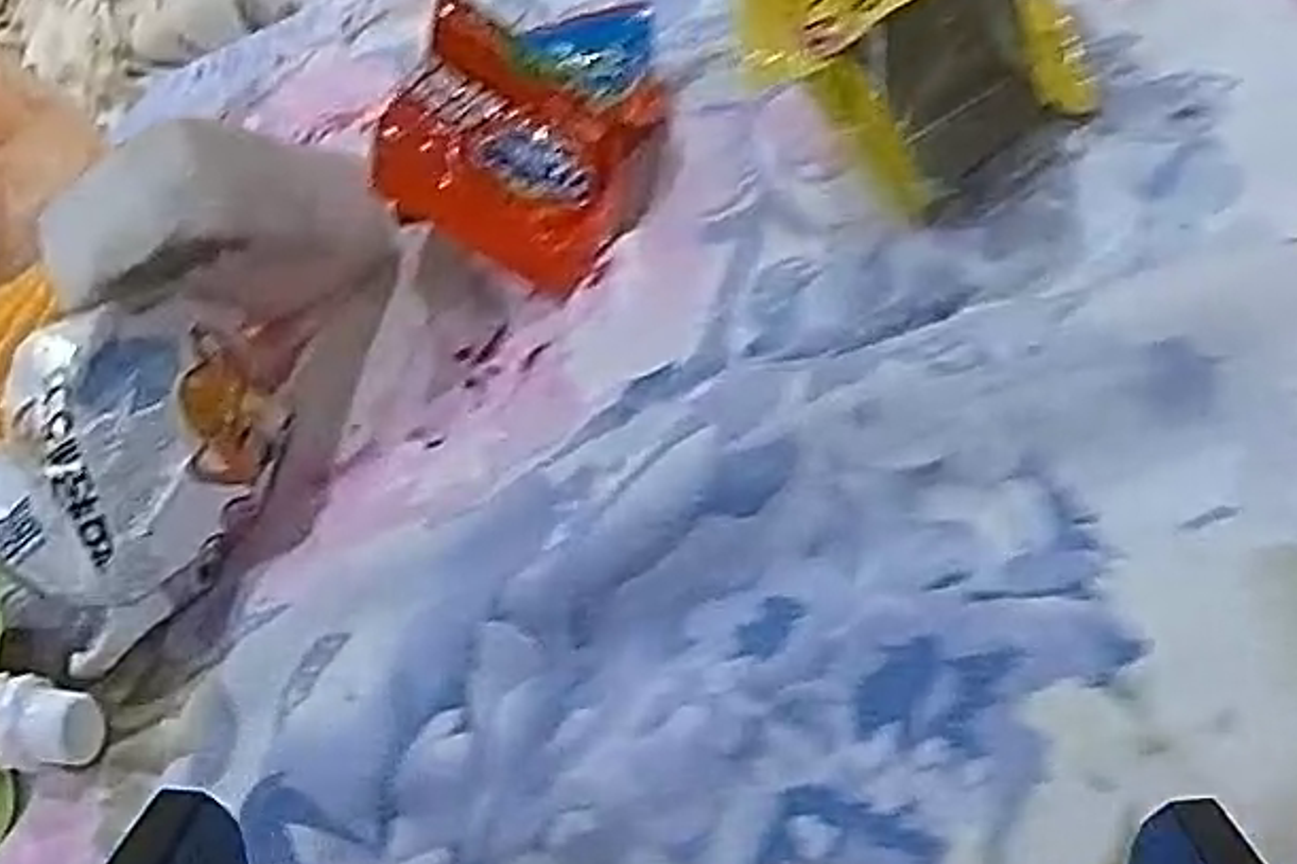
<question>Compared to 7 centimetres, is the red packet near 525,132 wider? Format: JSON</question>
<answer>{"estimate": false}</answer>
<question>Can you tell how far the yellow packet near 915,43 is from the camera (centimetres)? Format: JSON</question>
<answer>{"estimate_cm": 20.2}</answer>
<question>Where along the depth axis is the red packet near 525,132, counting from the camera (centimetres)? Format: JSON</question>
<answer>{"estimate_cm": 27.3}</answer>
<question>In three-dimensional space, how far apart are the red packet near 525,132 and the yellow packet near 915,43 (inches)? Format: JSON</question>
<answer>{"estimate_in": 3.9}</answer>
